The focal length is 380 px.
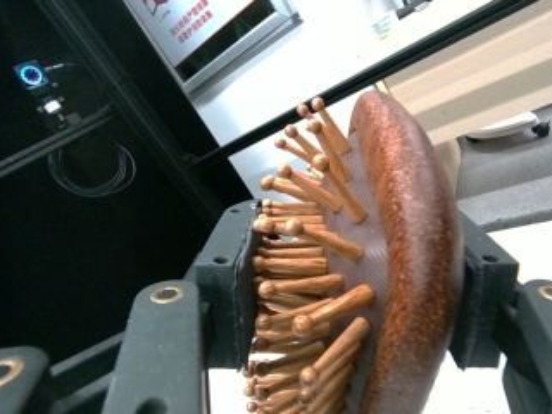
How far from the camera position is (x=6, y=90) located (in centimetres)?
121.0

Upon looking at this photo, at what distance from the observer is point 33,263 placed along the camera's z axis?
47.02 inches

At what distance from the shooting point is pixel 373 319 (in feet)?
0.256

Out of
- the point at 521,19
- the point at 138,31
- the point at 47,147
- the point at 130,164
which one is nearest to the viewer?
the point at 521,19

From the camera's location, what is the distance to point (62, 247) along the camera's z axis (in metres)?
1.255

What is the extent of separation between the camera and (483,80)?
110.4cm

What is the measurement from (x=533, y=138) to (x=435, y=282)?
6.073 feet

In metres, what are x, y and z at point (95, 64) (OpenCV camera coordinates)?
(-0.600, -0.477, 1.305)

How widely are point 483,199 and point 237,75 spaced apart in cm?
106.7

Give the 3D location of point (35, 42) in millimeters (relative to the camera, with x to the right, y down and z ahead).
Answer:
(-768, -530, 1266)

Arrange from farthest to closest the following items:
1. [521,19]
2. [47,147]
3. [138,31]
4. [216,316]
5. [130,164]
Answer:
1. [130,164]
2. [138,31]
3. [47,147]
4. [521,19]
5. [216,316]

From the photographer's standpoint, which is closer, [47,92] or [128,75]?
[47,92]

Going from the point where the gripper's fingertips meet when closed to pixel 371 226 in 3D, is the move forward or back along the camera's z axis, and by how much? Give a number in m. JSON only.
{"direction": "back", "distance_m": 0.026}

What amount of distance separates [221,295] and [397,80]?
4.185 feet

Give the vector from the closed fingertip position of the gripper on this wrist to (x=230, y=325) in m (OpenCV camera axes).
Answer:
(-0.028, 0.019, -0.029)

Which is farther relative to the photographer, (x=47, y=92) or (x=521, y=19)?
(x=47, y=92)

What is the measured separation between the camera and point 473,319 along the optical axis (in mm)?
77

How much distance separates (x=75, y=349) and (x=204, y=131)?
825 millimetres

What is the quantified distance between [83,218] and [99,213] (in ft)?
0.167

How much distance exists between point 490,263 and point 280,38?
1342mm

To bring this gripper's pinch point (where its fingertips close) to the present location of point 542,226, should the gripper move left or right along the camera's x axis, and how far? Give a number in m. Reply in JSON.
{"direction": "right", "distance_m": 0.225}

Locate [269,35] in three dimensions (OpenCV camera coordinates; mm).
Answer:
(-18, -586, 1282)

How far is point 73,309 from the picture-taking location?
48.70 inches

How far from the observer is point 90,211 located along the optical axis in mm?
1325

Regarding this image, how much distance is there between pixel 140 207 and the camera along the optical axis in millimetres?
1420

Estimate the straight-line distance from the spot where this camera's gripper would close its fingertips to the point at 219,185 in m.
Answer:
1.380
